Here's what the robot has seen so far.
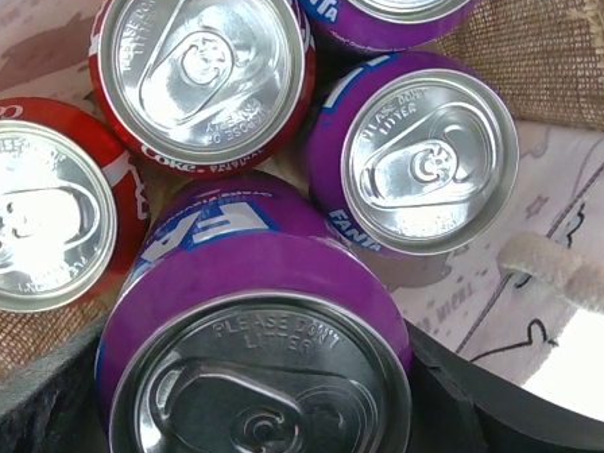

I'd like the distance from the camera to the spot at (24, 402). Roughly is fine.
3 inches

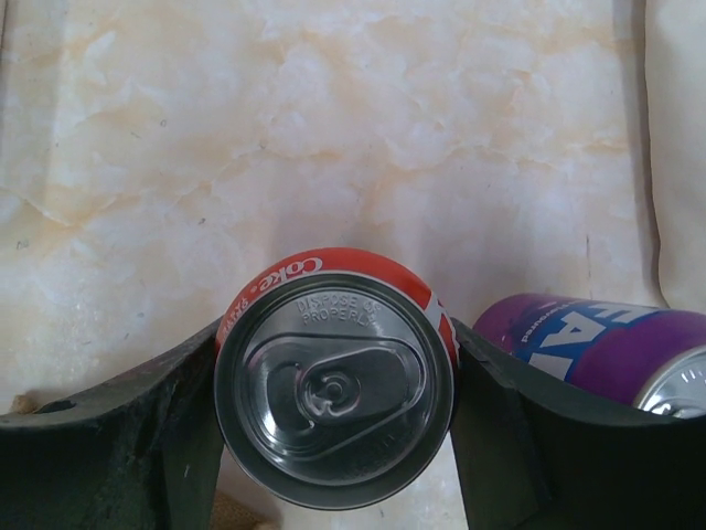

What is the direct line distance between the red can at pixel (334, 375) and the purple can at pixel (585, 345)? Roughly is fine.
3 inches

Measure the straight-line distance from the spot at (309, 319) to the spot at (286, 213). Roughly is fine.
5 inches

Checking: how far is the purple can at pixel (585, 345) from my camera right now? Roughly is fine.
5 inches

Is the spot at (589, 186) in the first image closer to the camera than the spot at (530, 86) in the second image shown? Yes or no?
yes

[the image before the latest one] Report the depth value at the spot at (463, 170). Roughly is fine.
6 inches

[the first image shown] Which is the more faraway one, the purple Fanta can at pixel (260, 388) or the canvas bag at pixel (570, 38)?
the canvas bag

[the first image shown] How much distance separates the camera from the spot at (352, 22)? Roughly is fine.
6 inches

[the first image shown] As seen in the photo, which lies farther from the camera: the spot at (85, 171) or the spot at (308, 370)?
the spot at (85, 171)

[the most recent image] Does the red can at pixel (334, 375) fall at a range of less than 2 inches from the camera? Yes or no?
no

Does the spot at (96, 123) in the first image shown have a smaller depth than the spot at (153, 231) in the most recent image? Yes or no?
yes

